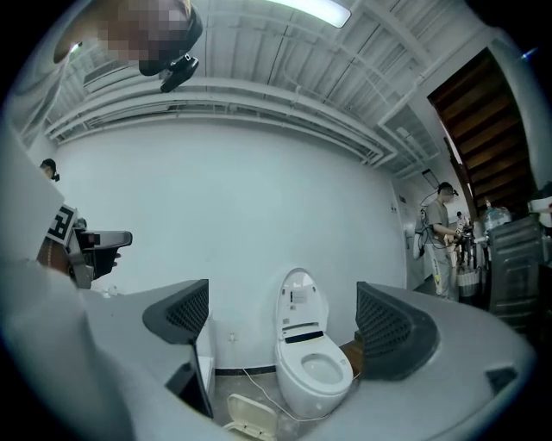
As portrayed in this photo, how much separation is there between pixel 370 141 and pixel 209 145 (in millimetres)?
2007

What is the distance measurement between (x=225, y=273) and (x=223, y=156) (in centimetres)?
105.6

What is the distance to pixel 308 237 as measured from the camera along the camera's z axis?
45.45 inches

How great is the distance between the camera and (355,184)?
1560 millimetres

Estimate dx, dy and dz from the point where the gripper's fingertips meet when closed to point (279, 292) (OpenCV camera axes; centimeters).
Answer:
(2.2, 47.4, 76.9)

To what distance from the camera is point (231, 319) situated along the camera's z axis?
801 mm

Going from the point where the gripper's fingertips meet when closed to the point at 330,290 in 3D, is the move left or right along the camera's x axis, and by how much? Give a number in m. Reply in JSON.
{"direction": "right", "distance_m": 0.506}

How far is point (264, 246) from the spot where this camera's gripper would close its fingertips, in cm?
93.7

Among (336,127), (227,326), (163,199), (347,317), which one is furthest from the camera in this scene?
(336,127)

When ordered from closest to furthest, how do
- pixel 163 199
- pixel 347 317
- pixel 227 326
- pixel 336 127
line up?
pixel 227 326 → pixel 163 199 → pixel 347 317 → pixel 336 127

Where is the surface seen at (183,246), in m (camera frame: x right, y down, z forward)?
(-0.709, 0.202, 0.852)

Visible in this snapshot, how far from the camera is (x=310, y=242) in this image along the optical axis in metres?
1.146

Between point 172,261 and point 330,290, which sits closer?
point 172,261

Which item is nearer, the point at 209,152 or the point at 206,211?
the point at 206,211

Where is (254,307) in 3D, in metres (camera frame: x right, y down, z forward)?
(-0.168, 0.662, 0.875)

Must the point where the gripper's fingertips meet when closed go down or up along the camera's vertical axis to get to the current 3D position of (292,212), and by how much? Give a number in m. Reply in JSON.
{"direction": "up", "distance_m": 0.125}

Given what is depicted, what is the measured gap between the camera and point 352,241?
1.288 metres

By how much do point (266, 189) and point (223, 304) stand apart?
100.9 centimetres

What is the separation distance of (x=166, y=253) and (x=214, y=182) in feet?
2.309

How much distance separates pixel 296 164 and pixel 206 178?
3.025ft

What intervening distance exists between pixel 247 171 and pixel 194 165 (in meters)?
0.499

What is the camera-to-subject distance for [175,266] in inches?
31.30

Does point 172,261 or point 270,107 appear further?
point 270,107

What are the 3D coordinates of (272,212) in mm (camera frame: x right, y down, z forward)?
(-35, -68, 1125)

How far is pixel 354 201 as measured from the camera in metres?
1.461

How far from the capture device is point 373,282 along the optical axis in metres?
1.238

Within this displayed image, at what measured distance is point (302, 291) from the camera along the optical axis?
0.933 meters
